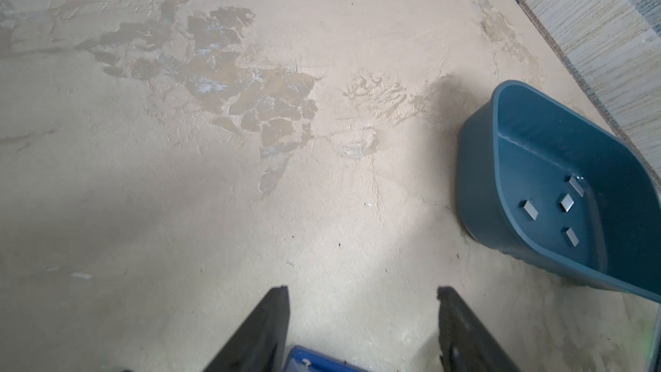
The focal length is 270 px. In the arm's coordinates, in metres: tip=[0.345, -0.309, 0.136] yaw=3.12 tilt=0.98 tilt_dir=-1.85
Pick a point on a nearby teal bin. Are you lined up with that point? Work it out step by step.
Nearby teal bin: pixel (484, 149)
Going straight down, the gripper lands at: (299, 300)
Gap right in the image ≈ 0.146 m
Gap up in the image ≈ 0.112 m
Image right, in the arm's axes = (cos(yaw), sin(yaw)) = (cos(3.12), sin(3.12)) = (-1.000, 0.022)
Image up, in the arm's axes = (-sin(yaw), cos(yaw)) = (-0.022, -1.000)
Move = gap right × image right + gap up × image up = 0.146 × (-1.000, 0.022) + 0.112 × (-0.022, -1.000) = (-0.148, -0.109) m
Goal = tip + move = (0.345, -0.309) + (-0.148, -0.109) = (0.197, -0.418) m
Distance to move = √((-0.148)² + (-0.109)²) = 0.184 m
Lined up (within 0.02 m)? 0.184 ≥ 0.02, so no
